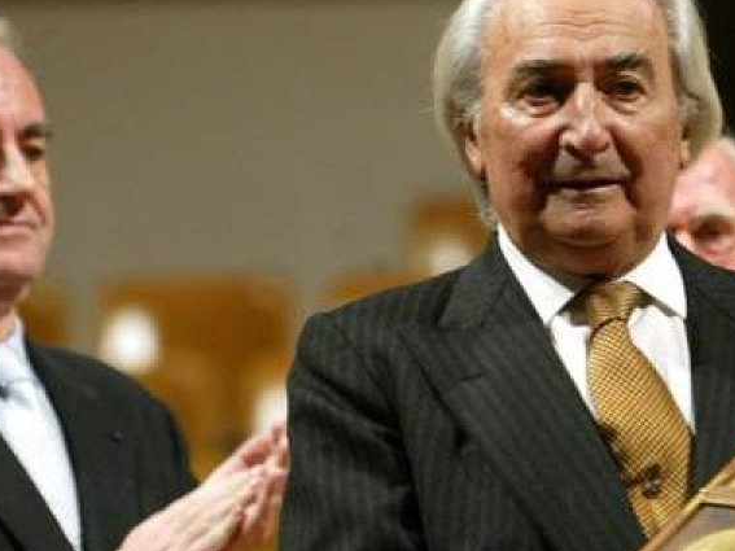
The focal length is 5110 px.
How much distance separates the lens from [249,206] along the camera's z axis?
15.1 meters

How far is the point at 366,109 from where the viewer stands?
1511cm

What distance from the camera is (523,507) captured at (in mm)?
4058

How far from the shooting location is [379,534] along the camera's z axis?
4015mm

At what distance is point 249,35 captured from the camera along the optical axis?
15.1 metres

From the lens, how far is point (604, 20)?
4.14m

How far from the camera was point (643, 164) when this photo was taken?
13.5 feet

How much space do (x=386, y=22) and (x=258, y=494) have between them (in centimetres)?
1024

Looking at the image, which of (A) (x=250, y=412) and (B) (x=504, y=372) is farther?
(A) (x=250, y=412)

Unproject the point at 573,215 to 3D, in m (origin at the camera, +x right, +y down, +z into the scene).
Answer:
(0.17, -0.05, 4.11)

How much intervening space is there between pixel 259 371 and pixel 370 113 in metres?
3.92

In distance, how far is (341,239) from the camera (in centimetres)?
1504

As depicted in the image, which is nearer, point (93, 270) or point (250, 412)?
point (250, 412)

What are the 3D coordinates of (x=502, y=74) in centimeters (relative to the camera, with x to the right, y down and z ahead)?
(11, -16, 416)

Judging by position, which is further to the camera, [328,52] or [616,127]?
[328,52]

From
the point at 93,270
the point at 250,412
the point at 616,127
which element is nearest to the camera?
the point at 616,127

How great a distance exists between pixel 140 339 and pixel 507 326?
27.8ft

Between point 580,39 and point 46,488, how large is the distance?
4.19ft

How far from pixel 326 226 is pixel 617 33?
11.0 m

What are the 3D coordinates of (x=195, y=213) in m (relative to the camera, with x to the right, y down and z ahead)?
(-0.51, -0.18, 15.08)

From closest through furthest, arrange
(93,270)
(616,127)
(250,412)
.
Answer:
(616,127) < (250,412) < (93,270)

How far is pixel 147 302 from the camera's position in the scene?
13.0m

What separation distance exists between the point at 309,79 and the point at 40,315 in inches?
109
